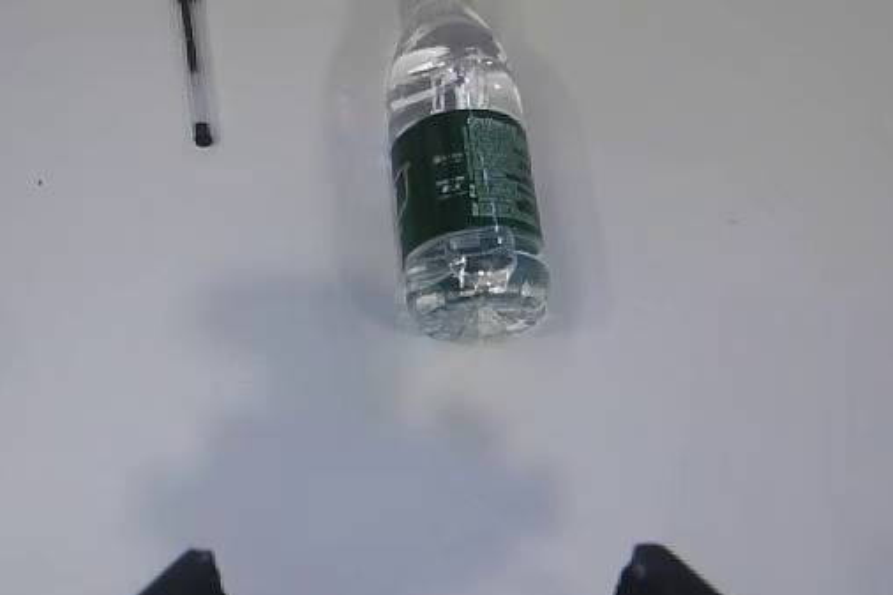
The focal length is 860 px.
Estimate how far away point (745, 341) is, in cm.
38.4
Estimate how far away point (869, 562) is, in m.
0.355
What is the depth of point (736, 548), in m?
0.357
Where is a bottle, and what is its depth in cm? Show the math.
Location: (461, 168)
Edge pixels: (390, 177), (530, 158)
Apparent span = √((530 - 390)² + (177 - 158)²) = 141 px
Actual span ≈ 5.8 cm
Distance = focal length × actual span / apparent span = 860 × 5.8 / 141 = 35.4 cm
